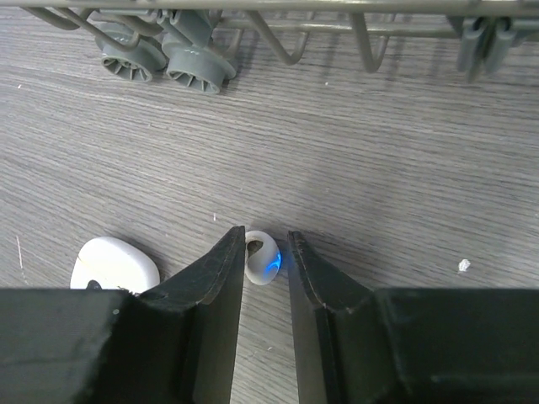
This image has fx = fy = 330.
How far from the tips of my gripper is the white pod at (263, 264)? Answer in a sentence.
The white pod at (263, 264) lies roughly 1.0 centimetres from the fingertips.
